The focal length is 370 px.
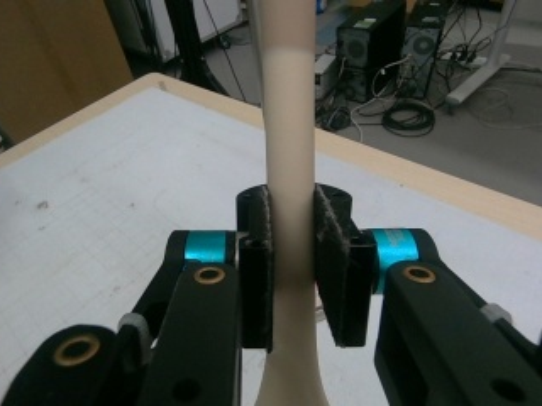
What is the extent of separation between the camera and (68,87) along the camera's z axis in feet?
6.205

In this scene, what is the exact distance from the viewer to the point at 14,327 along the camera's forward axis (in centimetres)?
41.0

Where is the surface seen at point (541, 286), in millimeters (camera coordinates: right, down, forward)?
(270, 84, 381)

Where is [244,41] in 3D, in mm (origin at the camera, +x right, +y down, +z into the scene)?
(-188, -1146, 2590)

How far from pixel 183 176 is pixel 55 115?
5.757 ft

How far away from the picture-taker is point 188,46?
1.521 metres

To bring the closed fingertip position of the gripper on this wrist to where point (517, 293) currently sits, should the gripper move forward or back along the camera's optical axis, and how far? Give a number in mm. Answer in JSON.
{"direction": "forward", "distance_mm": 266}

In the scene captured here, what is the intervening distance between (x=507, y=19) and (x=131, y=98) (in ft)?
5.427

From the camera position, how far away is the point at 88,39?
73.02 inches

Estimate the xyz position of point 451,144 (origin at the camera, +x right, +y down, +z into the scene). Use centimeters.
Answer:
(73.7, -24.0, 154.4)

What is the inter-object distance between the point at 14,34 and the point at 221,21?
4.180ft

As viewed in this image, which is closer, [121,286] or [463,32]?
[121,286]

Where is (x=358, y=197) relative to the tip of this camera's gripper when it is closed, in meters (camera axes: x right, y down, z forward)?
(0.112, -0.014, 0.383)

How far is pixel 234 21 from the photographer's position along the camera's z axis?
8.390 feet

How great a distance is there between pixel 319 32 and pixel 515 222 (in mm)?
2360

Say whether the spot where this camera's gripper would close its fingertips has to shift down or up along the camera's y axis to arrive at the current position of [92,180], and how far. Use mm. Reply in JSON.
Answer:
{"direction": "up", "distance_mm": 44}

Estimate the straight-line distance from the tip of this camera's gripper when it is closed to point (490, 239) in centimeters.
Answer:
40.0

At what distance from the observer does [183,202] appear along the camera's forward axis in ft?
1.738

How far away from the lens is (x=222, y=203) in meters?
0.517

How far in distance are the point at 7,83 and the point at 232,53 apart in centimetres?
133.6

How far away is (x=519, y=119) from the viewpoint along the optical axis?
5.264 feet

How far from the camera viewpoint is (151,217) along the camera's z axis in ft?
1.689

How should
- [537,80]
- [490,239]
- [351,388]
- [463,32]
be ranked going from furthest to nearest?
[463,32] → [537,80] → [490,239] → [351,388]

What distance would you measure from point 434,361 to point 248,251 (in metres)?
0.039

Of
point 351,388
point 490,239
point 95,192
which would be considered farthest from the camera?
point 95,192

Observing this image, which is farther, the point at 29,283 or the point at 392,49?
the point at 392,49
